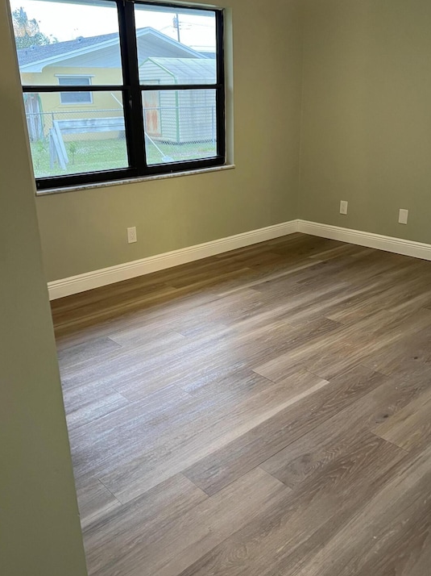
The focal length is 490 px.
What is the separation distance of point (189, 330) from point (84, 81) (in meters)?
1.88

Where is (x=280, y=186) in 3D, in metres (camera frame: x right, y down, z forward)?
(0.64, -0.99, 4.76)

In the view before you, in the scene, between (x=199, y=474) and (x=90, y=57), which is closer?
(x=199, y=474)

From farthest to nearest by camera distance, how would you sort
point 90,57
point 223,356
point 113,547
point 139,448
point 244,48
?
point 244,48, point 90,57, point 223,356, point 139,448, point 113,547

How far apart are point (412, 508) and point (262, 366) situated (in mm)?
1051

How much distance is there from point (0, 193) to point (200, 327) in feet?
7.80

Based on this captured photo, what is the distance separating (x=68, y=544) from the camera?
41.8 inches

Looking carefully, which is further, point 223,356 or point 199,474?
point 223,356

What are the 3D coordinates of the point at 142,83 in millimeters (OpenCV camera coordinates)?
(-543, -1531, 3618)

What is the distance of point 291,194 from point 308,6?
1.70m

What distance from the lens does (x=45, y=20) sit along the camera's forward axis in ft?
10.1

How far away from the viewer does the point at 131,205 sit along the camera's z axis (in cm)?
376

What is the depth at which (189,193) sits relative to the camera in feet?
13.4

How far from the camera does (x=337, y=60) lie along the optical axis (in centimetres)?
427

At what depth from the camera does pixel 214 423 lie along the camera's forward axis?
7.13ft

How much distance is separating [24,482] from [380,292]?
119 inches

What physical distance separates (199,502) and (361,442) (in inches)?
28.2

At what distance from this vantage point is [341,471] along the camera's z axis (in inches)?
74.0

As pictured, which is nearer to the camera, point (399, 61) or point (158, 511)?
point (158, 511)

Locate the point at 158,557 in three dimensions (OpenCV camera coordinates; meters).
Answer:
(-0.18, 0.83, 1.57)

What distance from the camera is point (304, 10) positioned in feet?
14.3

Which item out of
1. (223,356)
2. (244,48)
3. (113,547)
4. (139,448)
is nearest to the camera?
(113,547)

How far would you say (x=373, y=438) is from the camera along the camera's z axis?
2.05 meters
